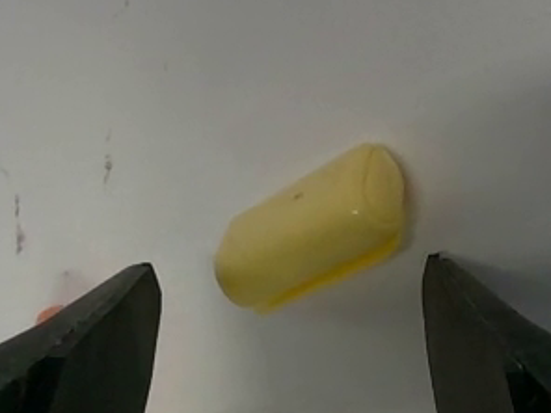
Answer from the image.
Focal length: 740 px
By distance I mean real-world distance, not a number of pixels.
pixel (x=524, y=8) → pixel (x=28, y=393) length = 9.9 cm.
direct distance pixel (x=315, y=402)–pixel (x=209, y=365) = 3.0 cm.
distant one of pixel (x=315, y=402), pixel (x=28, y=393) = Pixel (x=315, y=402).
distance camera to pixel (x=490, y=214) = 13.8 cm.
depth of pixel (x=194, y=175) = 17.4 cm.
